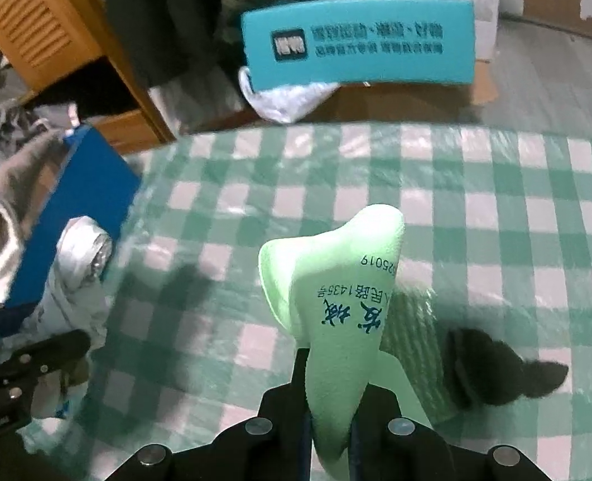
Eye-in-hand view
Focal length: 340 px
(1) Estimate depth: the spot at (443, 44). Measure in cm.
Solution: 40.2 cm.
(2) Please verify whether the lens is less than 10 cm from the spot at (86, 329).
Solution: Nope.
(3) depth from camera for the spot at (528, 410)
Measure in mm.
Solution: 182 mm.
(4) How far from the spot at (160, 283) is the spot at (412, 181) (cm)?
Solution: 25.3 cm.
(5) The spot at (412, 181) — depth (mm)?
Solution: 300 mm.
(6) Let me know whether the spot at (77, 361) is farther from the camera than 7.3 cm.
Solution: Yep.
